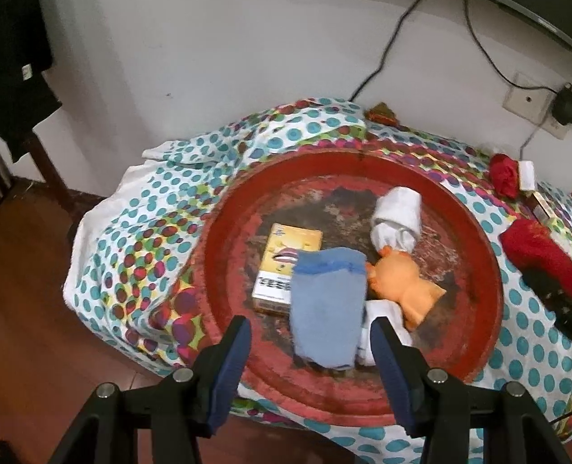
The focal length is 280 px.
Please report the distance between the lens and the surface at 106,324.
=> 0.382 m
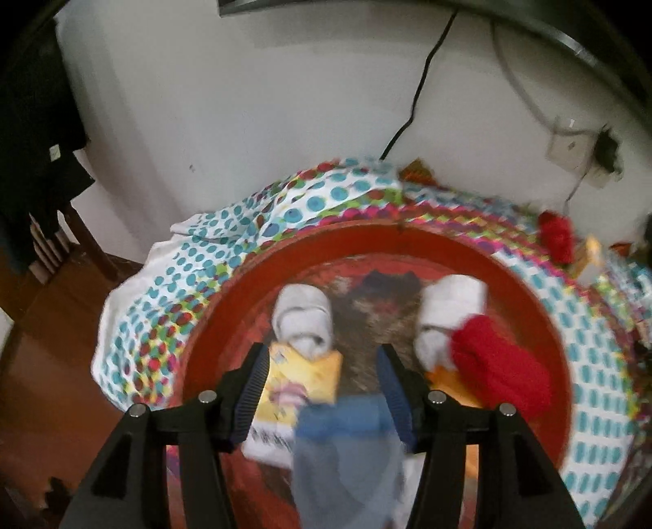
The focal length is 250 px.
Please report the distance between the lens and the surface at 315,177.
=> 0.351 m
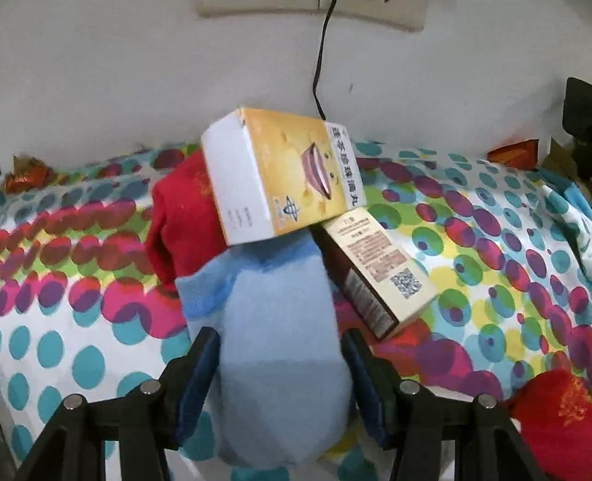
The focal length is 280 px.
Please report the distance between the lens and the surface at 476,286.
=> 0.149 m
